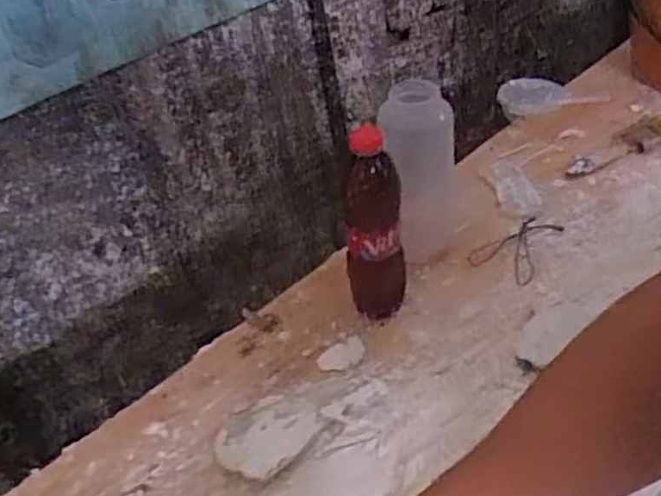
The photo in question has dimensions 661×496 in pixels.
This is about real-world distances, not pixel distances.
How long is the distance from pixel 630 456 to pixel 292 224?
3.559 ft

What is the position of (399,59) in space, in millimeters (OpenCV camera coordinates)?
(155, -421, 1484)

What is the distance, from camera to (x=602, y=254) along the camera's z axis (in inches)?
31.22

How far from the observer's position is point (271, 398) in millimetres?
708

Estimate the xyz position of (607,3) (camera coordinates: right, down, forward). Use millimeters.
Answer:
(839, -735, 1957)

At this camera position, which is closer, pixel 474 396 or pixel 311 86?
pixel 474 396

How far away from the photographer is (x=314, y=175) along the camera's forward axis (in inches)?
56.64

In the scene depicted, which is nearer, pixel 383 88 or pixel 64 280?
pixel 64 280

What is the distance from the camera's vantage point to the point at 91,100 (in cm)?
107.8

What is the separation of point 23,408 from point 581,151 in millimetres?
1006

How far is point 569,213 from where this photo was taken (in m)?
0.86

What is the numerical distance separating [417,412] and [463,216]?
293 millimetres

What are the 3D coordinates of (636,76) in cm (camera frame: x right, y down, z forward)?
(48.8, -27.3, 104.3)

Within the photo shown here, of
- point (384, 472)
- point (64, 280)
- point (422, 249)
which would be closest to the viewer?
point (384, 472)

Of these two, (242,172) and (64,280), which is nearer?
(64,280)

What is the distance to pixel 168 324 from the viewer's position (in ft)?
4.49

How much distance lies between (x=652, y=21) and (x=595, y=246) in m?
0.43

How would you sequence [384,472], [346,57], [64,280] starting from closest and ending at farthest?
[384,472] < [64,280] < [346,57]

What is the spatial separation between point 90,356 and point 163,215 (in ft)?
0.94

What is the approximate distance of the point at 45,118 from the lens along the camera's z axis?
3.386ft

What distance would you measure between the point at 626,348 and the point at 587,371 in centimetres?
2.6

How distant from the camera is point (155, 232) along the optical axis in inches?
49.90

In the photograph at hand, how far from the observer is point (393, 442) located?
0.66m
